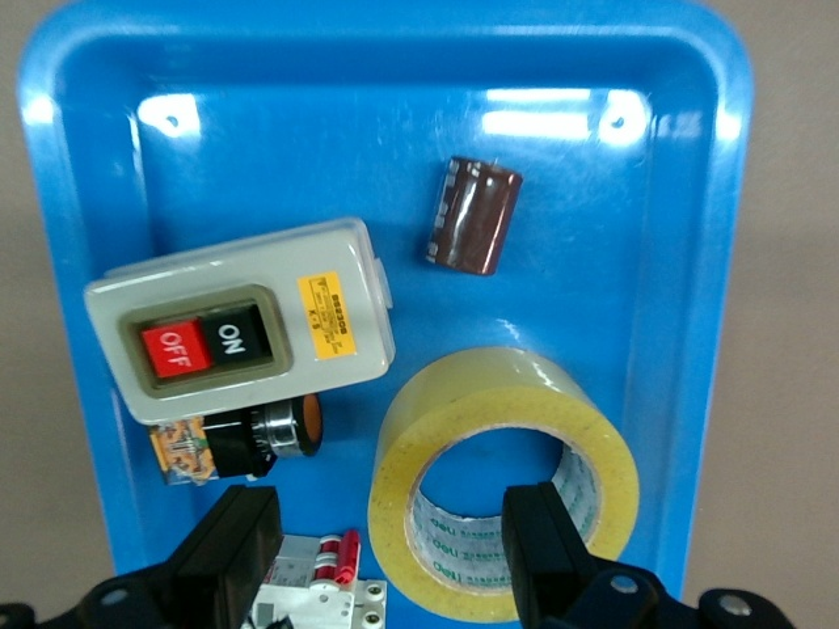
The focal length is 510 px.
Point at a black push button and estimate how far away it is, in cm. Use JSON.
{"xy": [256, 439], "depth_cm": 21.2}
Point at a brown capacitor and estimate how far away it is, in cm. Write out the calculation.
Location: (472, 215)
Endpoints: (456, 271), (488, 163)
Apparent size = √((488 - 456)² + (271 - 163)²) = 113 px
Actual size ≈ 4.3 cm
Depth = focal length · actual size / apparent size = 510 · 4.3 / 113 = 19.4 cm
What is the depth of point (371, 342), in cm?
18.1
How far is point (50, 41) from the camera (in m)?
0.171
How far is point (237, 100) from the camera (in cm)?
20.4
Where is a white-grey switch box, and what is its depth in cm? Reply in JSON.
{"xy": [243, 321], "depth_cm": 17.3}
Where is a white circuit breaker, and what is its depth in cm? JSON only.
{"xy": [321, 596], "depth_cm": 23.0}
